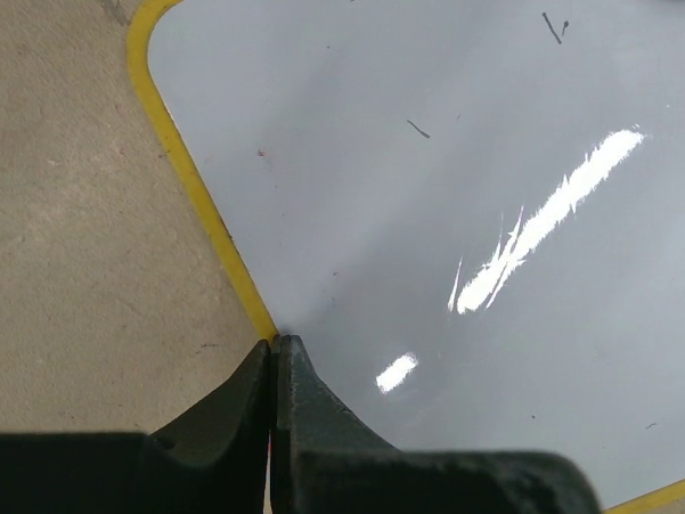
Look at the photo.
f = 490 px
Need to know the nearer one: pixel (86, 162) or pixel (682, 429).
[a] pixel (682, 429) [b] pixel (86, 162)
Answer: b
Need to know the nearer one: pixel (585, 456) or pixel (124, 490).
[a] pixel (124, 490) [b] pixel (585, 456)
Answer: a
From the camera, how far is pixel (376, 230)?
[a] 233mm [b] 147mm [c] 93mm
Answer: b
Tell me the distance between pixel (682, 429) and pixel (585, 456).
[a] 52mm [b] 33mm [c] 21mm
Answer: b
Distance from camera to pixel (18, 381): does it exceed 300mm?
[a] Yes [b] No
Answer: b
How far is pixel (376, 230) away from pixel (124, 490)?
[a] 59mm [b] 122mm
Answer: b
